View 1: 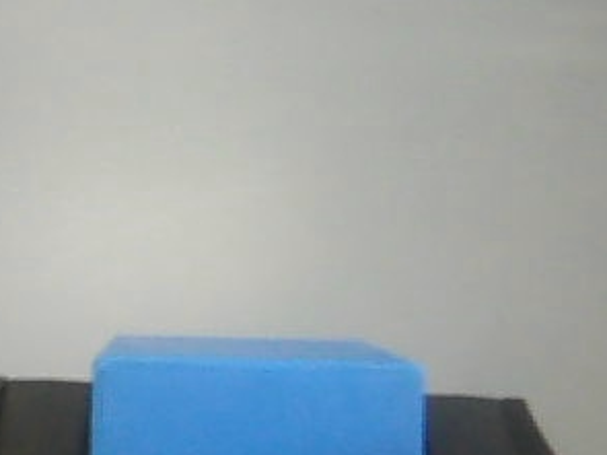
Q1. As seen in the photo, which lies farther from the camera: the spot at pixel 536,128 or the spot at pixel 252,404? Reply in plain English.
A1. The spot at pixel 536,128, by depth.

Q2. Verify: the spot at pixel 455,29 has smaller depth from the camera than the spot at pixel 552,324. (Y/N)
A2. N

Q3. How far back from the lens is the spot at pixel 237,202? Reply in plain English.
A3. Around 1.40 metres.

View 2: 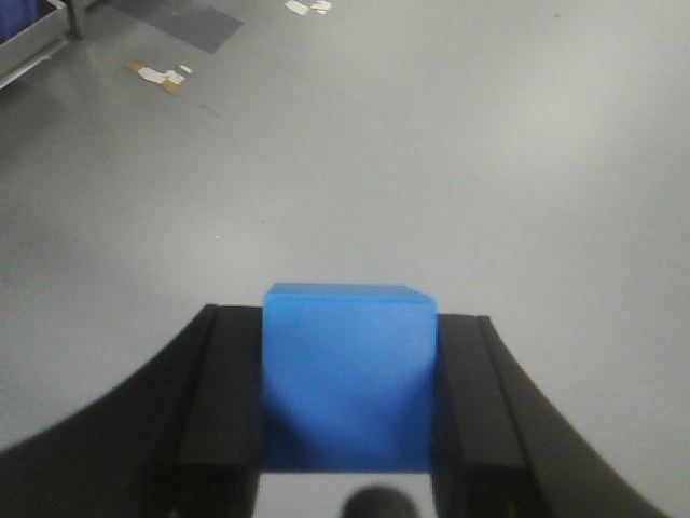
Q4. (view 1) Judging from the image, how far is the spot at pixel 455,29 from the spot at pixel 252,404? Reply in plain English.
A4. That's roughly 1.59 metres.

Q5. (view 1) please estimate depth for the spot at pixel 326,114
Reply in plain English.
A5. The spot at pixel 326,114 sits about 1.54 metres away.

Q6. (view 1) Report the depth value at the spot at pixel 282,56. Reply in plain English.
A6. Approximately 1.56 metres.

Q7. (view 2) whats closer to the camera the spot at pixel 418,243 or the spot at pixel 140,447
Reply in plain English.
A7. The spot at pixel 140,447, it seems.

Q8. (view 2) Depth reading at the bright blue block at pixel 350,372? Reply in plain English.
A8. It's 0.12 metres away.

